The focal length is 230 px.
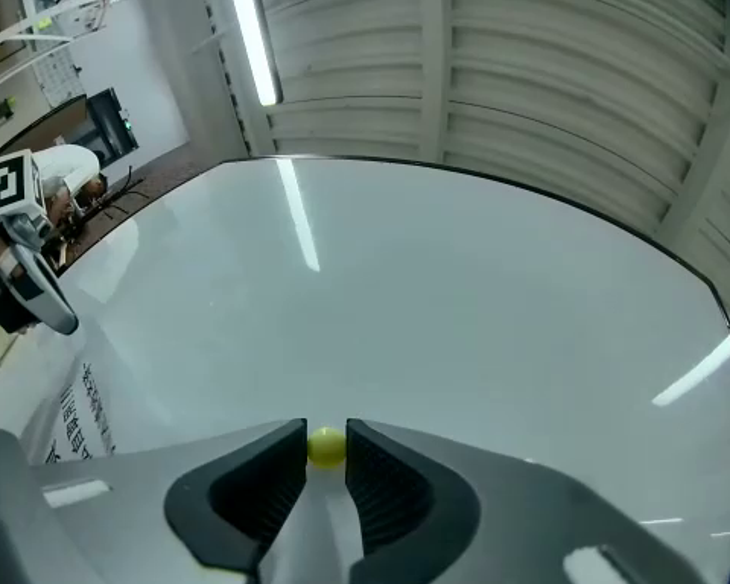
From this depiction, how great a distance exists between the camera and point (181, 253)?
9.09 inches

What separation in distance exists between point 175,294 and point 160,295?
2.3cm

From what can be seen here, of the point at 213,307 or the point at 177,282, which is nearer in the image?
the point at 213,307

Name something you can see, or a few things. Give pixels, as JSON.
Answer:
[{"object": "paper", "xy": [78, 409]}, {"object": "small yellow magnet", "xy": [327, 446]}]

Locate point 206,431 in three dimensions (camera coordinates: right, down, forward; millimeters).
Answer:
(-88, 78, 97)

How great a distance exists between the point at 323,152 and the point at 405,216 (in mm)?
1955

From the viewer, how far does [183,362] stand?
0.418 feet

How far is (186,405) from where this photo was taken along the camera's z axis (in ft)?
0.35

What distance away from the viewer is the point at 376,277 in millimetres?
175

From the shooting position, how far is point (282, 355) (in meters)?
0.13

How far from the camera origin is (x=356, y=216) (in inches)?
9.59

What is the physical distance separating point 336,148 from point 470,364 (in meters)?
2.01

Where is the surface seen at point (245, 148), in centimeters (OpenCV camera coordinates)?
(-126.5, -163.1, 213.7)

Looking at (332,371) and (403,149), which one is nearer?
(332,371)

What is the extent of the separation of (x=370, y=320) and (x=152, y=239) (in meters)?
0.38

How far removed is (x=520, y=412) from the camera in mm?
102

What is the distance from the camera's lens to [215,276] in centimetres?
19.3

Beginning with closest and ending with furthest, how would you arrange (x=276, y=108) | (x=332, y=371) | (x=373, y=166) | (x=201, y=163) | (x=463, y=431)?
(x=463, y=431) → (x=332, y=371) → (x=373, y=166) → (x=276, y=108) → (x=201, y=163)
